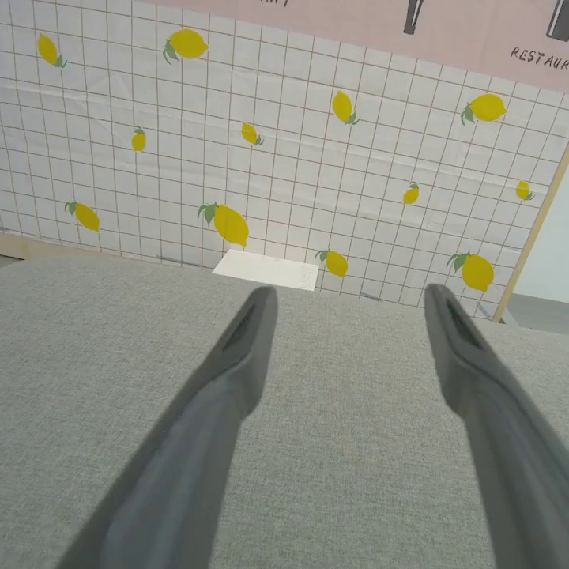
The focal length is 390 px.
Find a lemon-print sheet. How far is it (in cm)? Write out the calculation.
Position in the image: (194, 135)
Edges: (231, 247), (275, 28)
Apparent size = √((275 - 231)² + (247 - 28)²) = 223 px
Physical size ≈ 47.4 cm
Depth = focal length × physical size / apparent size = 390 × 47.4 / 223 = 82.9 cm
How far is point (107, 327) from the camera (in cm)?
31.1
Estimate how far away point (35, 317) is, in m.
0.310
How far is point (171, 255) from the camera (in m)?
0.954
